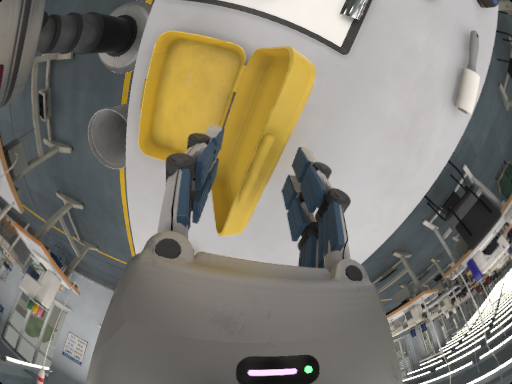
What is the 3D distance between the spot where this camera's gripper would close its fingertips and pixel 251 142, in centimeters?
9.8

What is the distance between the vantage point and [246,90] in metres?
0.237

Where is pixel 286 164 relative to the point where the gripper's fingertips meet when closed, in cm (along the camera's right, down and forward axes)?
(5.8, -3.6, 20.7)

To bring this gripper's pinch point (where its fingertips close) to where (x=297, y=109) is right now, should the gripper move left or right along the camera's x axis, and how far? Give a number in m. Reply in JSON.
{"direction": "right", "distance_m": 0.032}

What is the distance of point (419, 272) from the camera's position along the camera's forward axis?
2576 millimetres

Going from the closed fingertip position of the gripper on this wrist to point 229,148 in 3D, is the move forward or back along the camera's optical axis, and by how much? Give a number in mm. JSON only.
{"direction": "forward", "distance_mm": 141}

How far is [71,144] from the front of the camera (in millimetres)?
1124

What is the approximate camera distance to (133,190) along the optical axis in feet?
1.273

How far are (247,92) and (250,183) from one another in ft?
0.497

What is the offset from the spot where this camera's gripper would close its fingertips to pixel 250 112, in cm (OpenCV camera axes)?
(-0.7, -9.6, 10.4)

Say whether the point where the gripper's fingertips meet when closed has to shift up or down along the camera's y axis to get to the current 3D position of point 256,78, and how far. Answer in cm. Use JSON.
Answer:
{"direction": "up", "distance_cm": 13.8}

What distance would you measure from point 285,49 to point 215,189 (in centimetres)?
21.7

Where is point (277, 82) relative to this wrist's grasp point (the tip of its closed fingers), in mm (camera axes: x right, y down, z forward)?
(24, -106, 40)

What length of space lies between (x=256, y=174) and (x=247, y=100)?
146mm

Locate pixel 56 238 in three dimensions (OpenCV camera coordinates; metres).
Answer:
(-3.558, 0.829, 2.015)

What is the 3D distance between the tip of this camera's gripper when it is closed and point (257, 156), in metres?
0.013

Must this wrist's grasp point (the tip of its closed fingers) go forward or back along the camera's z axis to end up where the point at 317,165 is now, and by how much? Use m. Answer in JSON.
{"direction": "back", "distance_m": 0.020}

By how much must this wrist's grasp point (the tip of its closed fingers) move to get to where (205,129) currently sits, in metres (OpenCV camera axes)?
(-0.086, -0.092, 0.162)

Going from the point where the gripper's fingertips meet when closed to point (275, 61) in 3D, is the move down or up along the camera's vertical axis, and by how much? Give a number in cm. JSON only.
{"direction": "up", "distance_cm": 14.3}

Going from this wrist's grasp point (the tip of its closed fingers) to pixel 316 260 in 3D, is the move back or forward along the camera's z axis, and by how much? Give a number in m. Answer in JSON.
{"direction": "back", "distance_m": 0.051}
